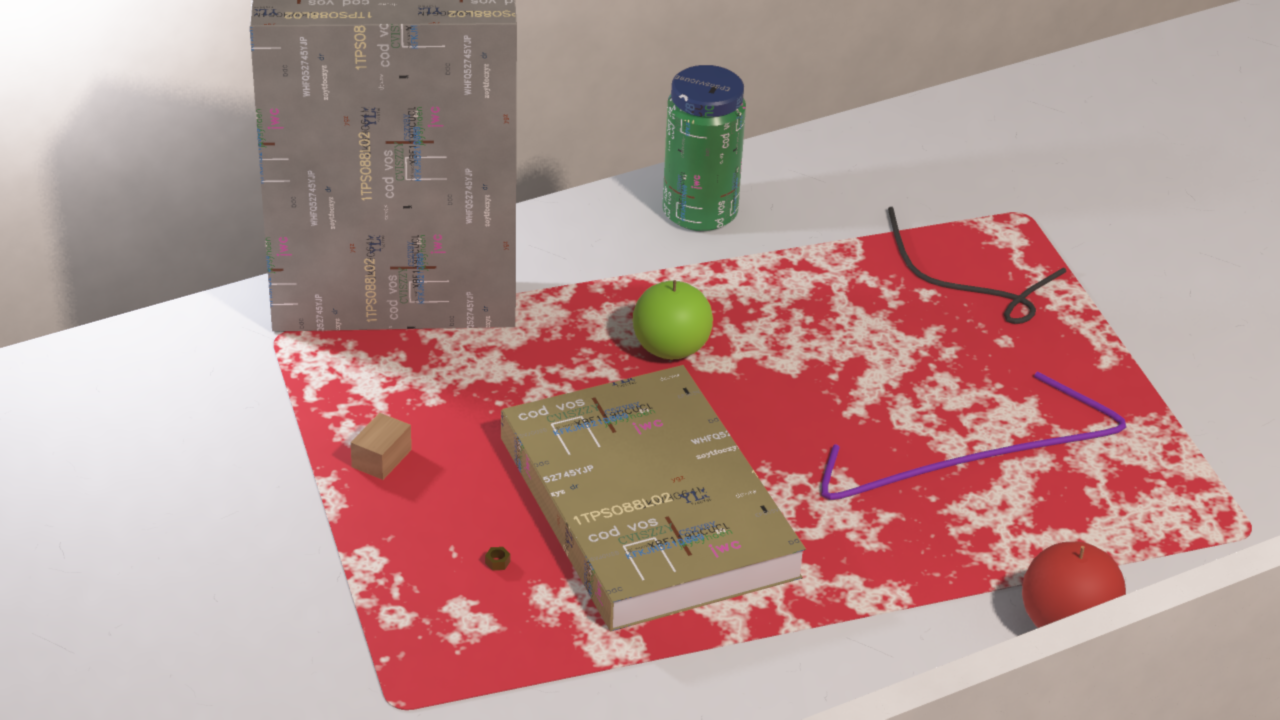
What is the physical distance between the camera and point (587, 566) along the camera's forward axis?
1822mm

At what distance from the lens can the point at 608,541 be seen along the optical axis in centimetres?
183.5

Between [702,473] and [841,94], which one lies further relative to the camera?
[841,94]

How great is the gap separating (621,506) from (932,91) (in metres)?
0.672

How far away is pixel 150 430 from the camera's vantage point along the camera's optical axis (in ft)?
6.421

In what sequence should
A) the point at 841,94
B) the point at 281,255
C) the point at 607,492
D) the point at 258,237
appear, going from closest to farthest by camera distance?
1. the point at 607,492
2. the point at 281,255
3. the point at 258,237
4. the point at 841,94

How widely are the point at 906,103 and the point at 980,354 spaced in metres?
0.365

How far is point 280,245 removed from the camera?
1.997m

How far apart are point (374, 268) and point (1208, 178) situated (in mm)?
762

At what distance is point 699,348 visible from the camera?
79.88 inches

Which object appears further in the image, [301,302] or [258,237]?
[258,237]

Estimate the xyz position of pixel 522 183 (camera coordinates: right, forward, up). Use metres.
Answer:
(-0.112, 2.440, 0.169)

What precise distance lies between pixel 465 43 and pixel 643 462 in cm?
33.8

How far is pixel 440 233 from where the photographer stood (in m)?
2.001

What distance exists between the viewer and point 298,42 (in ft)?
6.168

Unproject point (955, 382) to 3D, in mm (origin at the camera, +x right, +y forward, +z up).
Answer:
(251, 2032, -18)

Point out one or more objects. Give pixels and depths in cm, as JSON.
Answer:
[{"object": "block", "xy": [381, 446], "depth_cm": 191.2}]

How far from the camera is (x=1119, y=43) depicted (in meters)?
2.433
